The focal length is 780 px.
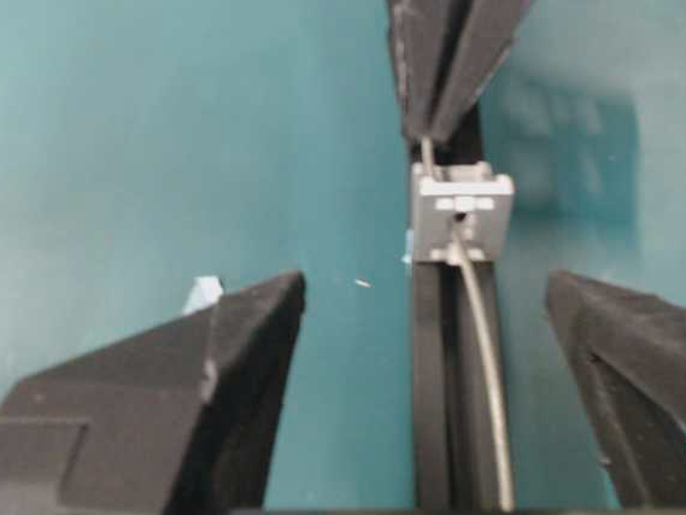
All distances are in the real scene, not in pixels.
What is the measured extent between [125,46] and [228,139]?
0.205 feet

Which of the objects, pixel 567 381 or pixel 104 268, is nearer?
pixel 567 381

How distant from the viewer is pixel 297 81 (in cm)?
27.6

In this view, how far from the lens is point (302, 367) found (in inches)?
8.51

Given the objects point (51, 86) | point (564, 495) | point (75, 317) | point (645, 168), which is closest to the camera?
point (564, 495)

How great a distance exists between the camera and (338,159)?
256 mm

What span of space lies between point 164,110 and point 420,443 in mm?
160

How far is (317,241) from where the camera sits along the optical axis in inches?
9.40

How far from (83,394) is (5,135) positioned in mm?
222

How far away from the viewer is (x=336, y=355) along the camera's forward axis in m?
0.218

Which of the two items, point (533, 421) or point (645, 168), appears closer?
point (533, 421)

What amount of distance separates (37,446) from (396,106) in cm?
21.7

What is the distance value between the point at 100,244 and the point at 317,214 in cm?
6.7

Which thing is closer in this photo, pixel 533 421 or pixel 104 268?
pixel 533 421

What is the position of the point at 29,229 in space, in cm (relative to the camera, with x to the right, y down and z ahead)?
(-9.8, -0.9, 24.6)

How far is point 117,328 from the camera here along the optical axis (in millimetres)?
226

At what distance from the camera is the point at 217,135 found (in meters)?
0.264

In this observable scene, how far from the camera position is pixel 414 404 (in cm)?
16.9

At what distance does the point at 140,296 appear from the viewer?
0.758 feet

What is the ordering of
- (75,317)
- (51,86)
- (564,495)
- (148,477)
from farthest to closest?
(51,86) > (75,317) > (564,495) > (148,477)

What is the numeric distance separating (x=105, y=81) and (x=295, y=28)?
0.235 ft

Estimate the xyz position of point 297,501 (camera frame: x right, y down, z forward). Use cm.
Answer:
(-1.1, 6.1, 19.6)

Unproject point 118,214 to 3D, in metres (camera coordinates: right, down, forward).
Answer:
(-0.071, -0.014, 0.248)
